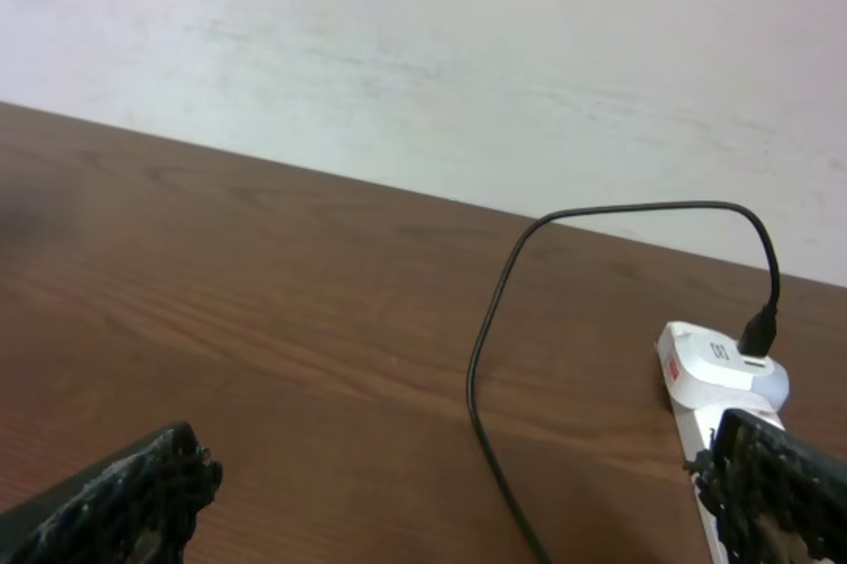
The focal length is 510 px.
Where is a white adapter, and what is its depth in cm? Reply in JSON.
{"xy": [720, 381], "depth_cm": 31.8}
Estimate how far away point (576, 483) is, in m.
0.29
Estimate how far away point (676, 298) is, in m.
0.48
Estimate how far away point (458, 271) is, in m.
0.47
